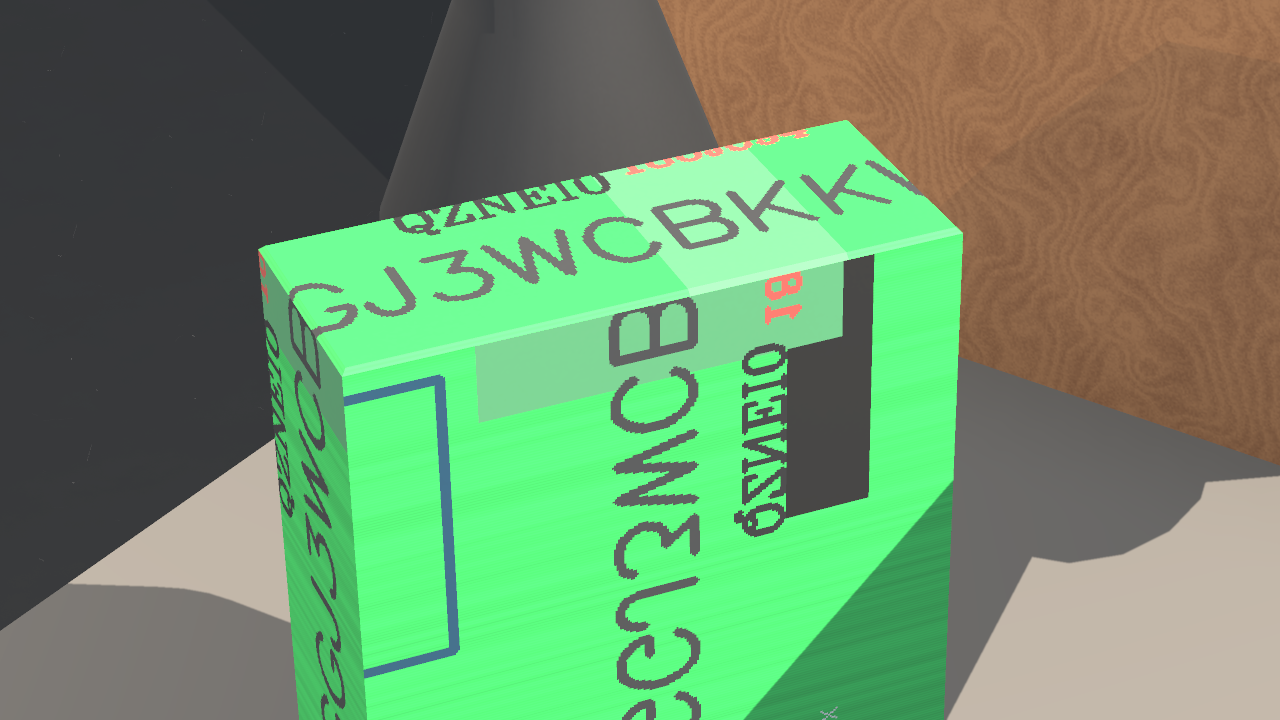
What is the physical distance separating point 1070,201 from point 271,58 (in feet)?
5.94

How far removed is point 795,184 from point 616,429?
0.05m

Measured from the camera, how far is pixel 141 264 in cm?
225.2

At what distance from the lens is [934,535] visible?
1.643ft

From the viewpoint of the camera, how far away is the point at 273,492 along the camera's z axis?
739 mm

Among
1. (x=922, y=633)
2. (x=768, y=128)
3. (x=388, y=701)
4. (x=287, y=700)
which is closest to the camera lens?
(x=388, y=701)

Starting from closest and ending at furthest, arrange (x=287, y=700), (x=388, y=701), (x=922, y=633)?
(x=388, y=701), (x=922, y=633), (x=287, y=700)

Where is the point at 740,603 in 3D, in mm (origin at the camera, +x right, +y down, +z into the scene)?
(15, 35, 492)

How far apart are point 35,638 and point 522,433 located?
10.29 inches

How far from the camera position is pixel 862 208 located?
480 mm

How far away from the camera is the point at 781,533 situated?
1.603ft

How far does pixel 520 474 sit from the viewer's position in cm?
46.5

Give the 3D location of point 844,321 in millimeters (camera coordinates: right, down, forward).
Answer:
(29, -5, 474)

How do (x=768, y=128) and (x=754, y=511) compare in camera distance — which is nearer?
(x=754, y=511)

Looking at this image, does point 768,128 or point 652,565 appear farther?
point 768,128

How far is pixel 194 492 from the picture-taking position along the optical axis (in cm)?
202.2

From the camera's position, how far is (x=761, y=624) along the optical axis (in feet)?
1.63

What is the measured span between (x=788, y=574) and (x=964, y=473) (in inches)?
9.95

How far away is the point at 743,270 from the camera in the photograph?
46.5 centimetres

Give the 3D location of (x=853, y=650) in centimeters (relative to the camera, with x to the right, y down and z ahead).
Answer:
(3.2, 4.3, 50.6)

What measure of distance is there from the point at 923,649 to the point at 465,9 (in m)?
0.12

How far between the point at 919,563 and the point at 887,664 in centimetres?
1.8

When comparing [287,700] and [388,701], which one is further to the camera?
[287,700]
